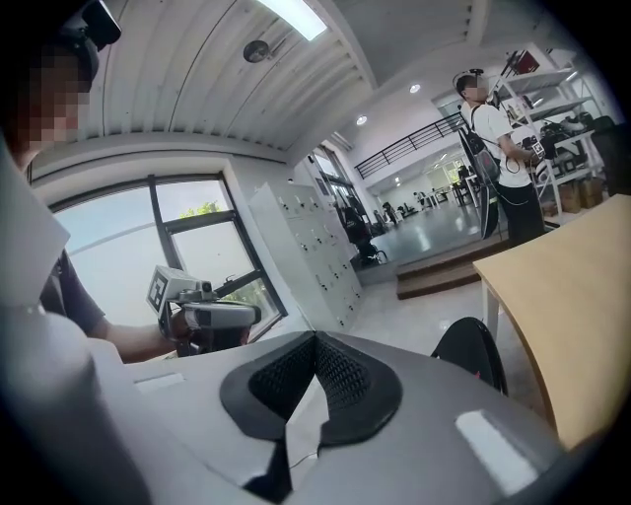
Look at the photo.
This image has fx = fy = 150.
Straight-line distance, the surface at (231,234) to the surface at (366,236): 210 centimeters.
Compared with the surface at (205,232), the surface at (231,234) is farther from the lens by 23 centimeters.
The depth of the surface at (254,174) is 198 centimeters.
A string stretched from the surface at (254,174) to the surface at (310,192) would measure 89 centimeters.
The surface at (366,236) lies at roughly 251 centimeters from the camera.
